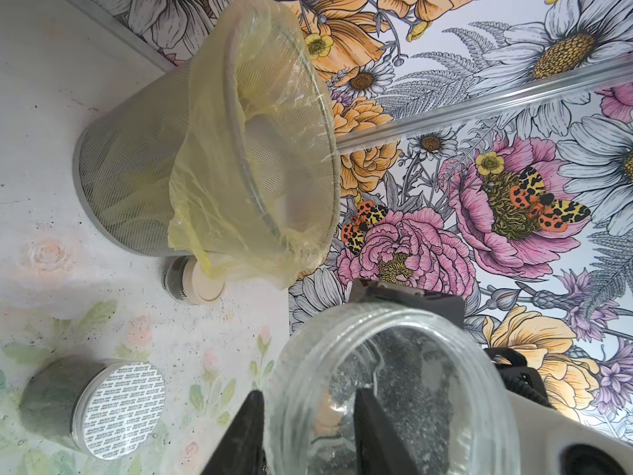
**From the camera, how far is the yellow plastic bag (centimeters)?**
It's roughly 23.5 cm from the lens.

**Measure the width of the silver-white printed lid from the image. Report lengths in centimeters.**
Around 8.2 cm across.

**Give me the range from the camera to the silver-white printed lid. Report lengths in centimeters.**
Roughly 27.8 cm from the viewpoint.

